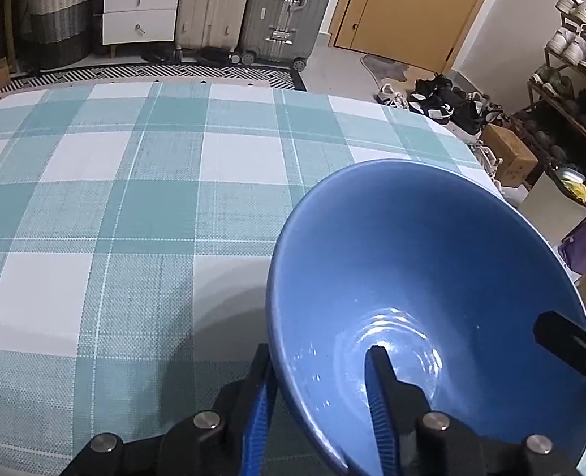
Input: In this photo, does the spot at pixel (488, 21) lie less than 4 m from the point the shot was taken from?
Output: Yes
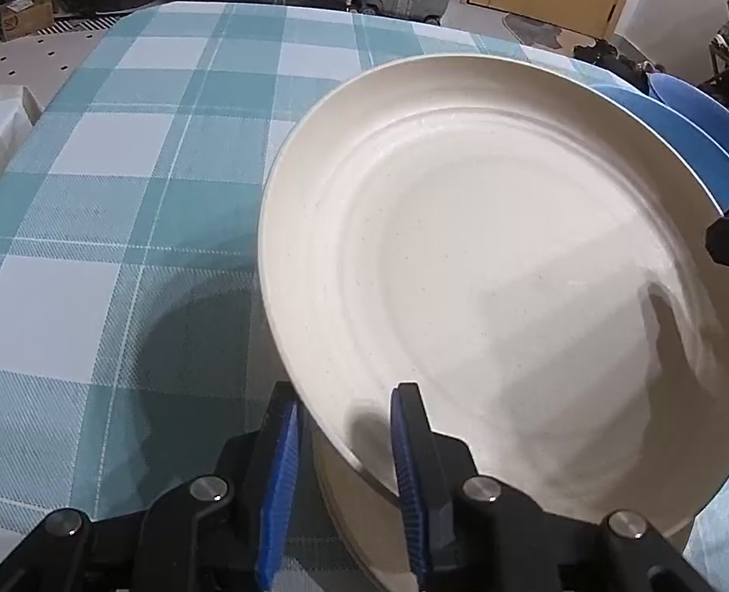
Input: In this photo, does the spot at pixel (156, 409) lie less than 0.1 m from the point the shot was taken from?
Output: No
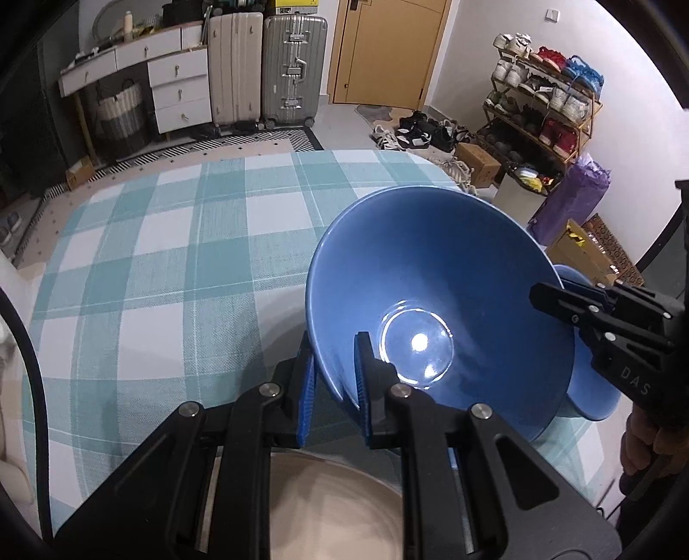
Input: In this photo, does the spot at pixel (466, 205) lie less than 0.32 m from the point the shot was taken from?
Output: Yes
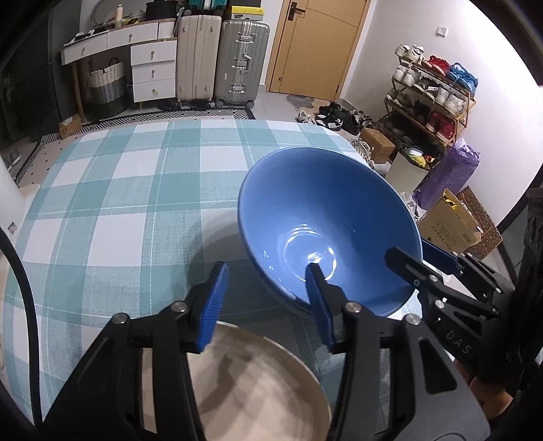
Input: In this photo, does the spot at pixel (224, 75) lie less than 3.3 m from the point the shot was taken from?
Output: Yes
